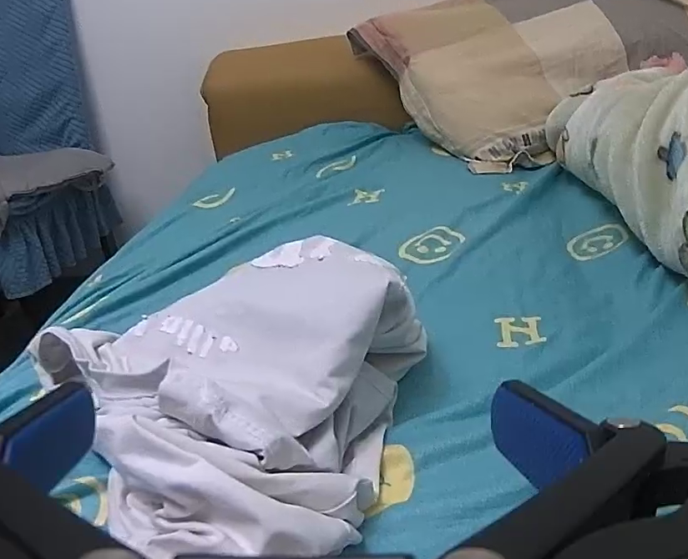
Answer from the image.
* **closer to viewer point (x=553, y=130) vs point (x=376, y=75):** Point (x=553, y=130).
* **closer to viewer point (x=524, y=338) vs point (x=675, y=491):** Point (x=675, y=491).
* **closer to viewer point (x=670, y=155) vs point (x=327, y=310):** Point (x=327, y=310).
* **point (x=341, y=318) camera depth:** 35.3cm.
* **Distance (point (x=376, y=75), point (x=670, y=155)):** 68.2cm.
